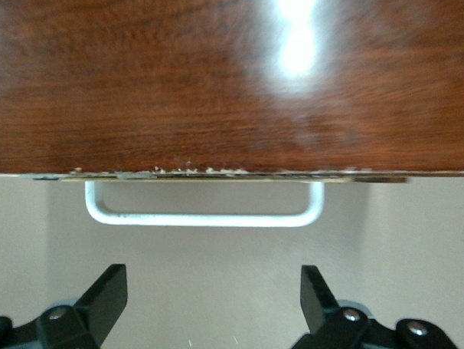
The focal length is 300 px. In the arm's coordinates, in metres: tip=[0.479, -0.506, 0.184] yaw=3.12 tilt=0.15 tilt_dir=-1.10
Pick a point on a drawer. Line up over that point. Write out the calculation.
Drawer: pixel (214, 174)
Spot straight below the gripper: (235, 227)
Error right in the picture ≈ 0.004 m
Error up in the picture ≈ 0.059 m
Picture right, in the arm's axes = (cos(yaw), sin(yaw)) = (cos(3.12), sin(3.12)) = (-1.000, 0.022)
Picture up, in the arm's axes = (-sin(yaw), cos(yaw)) = (-0.022, -1.000)
Move = error right * picture right + error up * picture up = 0.004 * (-1.000, 0.022) + 0.059 * (-0.022, -1.000) = (-0.005, -0.059) m
New position = tip + move = (0.479, -0.506) + (-0.005, -0.059) = (0.474, -0.565) m
Length of the move = sqrt((-0.005)^2 + (-0.059)^2) = 0.059 m
Lined up before the move (within 0.02 m)? 0.059 >= 0.02, so no
